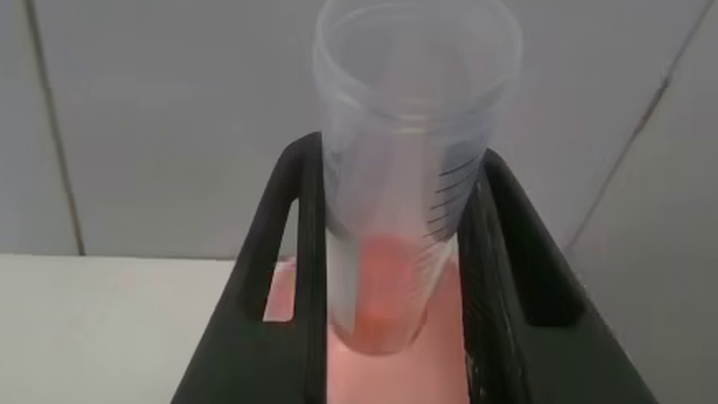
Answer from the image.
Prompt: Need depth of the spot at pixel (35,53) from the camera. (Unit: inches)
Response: 11.6 in.

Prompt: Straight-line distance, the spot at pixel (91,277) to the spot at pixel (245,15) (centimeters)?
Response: 22.5 cm.

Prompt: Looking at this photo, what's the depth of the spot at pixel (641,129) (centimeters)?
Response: 39.5 cm.

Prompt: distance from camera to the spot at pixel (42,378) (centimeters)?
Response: 32.6 cm.

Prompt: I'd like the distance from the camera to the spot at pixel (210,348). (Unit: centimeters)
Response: 7.4 cm.

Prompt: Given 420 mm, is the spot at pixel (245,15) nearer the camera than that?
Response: Yes.

